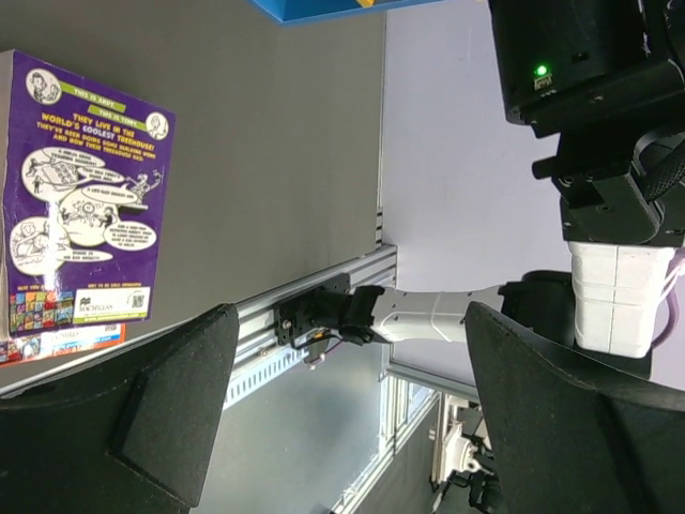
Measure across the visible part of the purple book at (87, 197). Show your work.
Actual span: about 19.5 cm
Endpoints: (87, 80), (87, 326)
Span in the image = 326 - 80 = 246 px
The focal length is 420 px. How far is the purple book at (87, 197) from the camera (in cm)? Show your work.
Distance from the camera = focal length * actual span / span in the image = 420 * 19.5 / 246 = 33.3 cm
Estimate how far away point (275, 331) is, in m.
0.628
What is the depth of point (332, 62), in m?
0.652
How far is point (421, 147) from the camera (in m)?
0.863
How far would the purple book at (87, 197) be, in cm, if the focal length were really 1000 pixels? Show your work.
Distance from the camera = focal length * actual span / span in the image = 1000 * 19.5 / 246 = 79.3 cm
